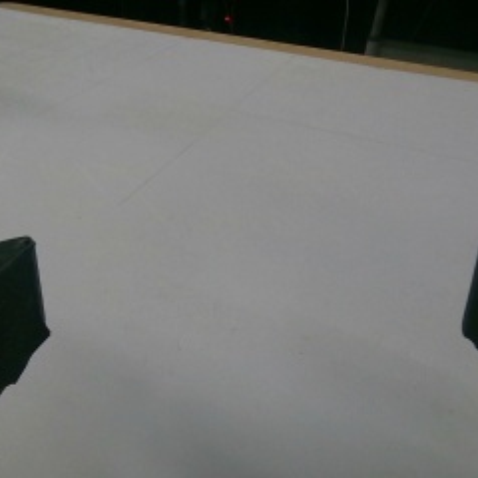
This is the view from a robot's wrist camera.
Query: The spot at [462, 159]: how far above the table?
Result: 0.0 cm
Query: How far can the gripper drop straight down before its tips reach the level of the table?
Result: 5.7 cm
